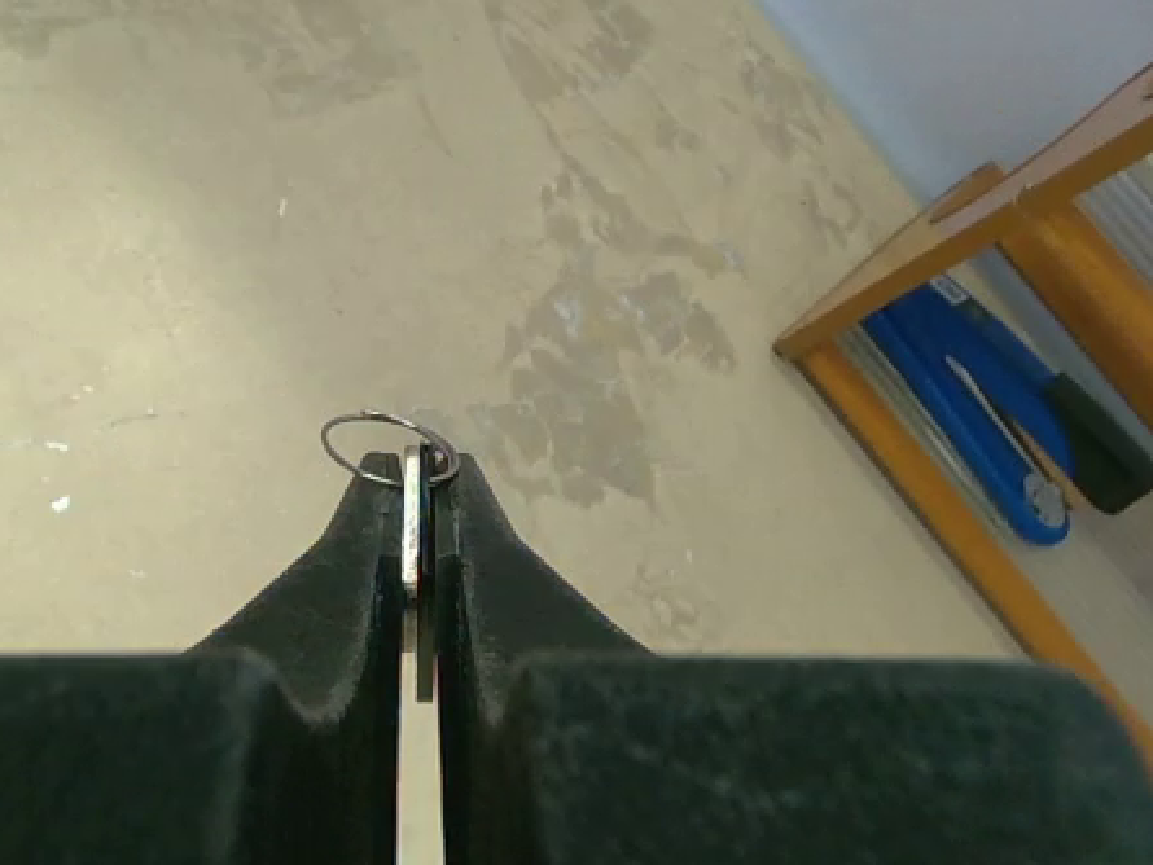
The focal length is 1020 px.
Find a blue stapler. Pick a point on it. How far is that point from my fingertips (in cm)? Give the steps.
Where the fingertips would meet: pixel (421, 474), depth ~ 15.0 cm
Blue stapler: pixel (1019, 418), depth ~ 48.5 cm
Ahead = object depth - fingertip depth = 48.5 - 15.0 = 33.5 cm
Right of the fingertips ~ 28.5 cm
Down from the fingertips ~ 1.0 cm
Straight-line distance = sqrt(ahead**2 + right**2 + down**2) = sqrt(33.5**2 + 28.5**2 + 1.0**2) = 44.0 cm
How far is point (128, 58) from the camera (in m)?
0.45
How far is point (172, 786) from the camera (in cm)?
3.2
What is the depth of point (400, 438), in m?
0.42
